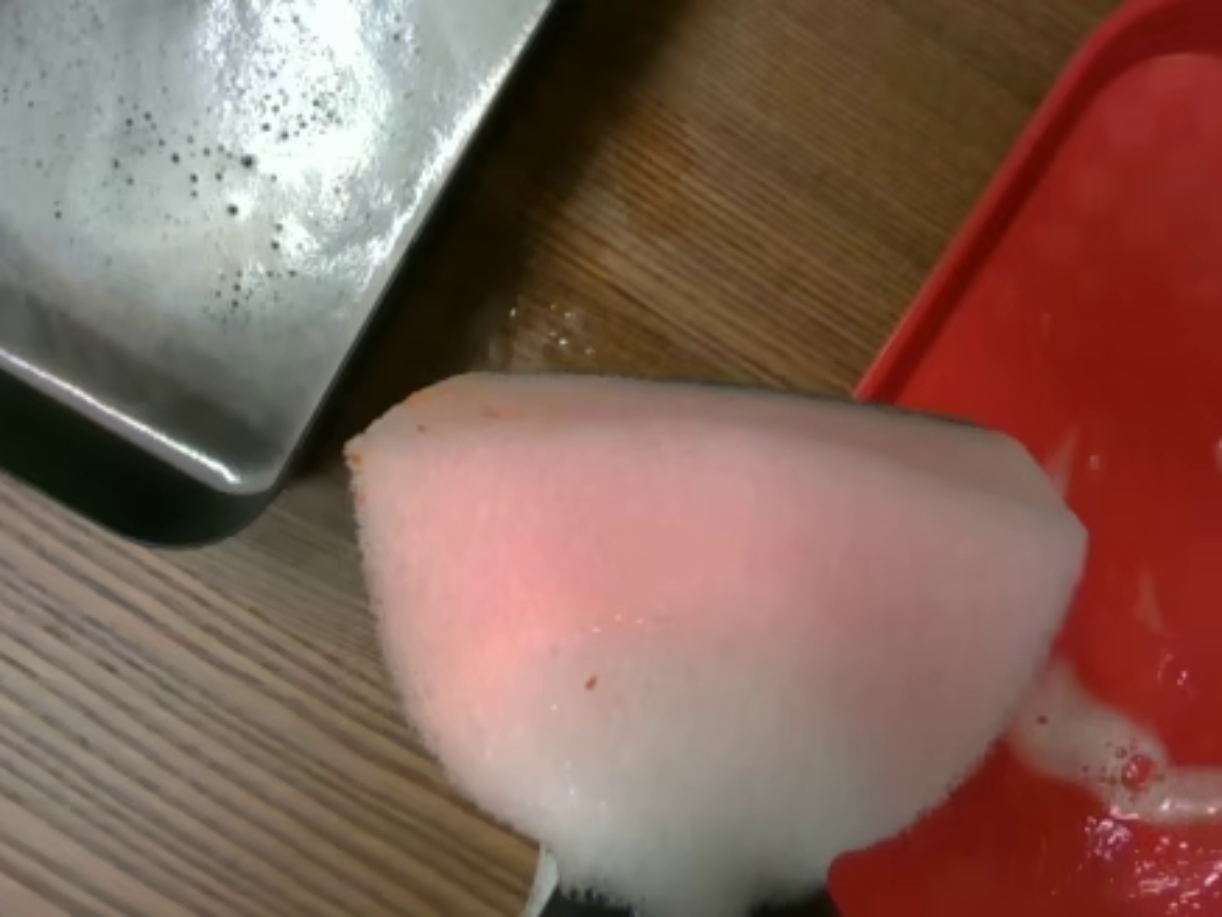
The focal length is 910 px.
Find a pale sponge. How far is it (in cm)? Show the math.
Pixel: (725, 585)
Edge pixels: (522, 379), (921, 812)
Span in pixels = √((921 − 522)² + (812 − 379)²) = 589 px
Actual span ≈ 5.4 cm
Distance = focal length × actual span ÷ span in pixels = 910 × 5.4 ÷ 589 = 8.3 cm
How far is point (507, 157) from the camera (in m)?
0.229
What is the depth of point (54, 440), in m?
0.210
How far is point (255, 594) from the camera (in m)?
0.237
